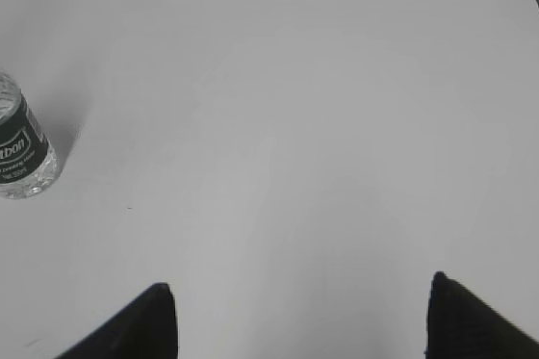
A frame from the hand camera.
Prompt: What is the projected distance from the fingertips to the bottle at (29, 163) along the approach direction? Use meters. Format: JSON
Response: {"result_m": 0.25}

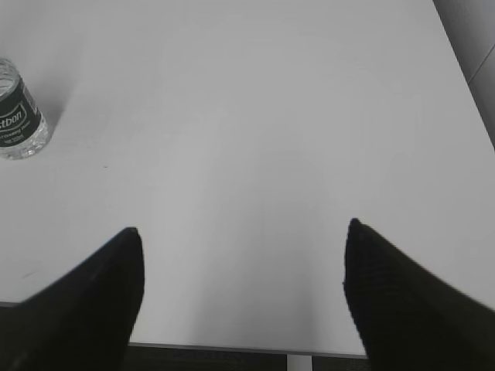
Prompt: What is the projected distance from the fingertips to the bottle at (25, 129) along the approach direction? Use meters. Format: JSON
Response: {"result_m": 0.25}

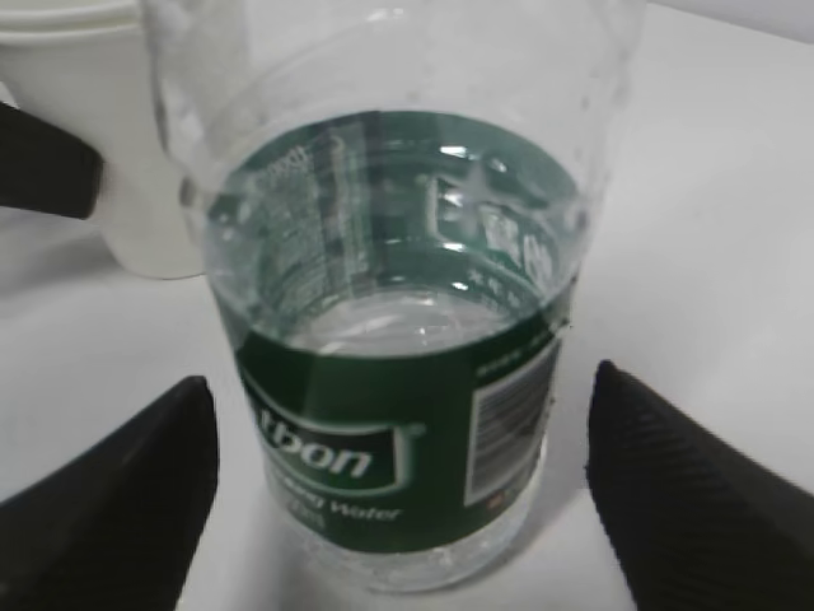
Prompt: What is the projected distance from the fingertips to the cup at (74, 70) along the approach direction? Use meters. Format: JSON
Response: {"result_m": 0.07}

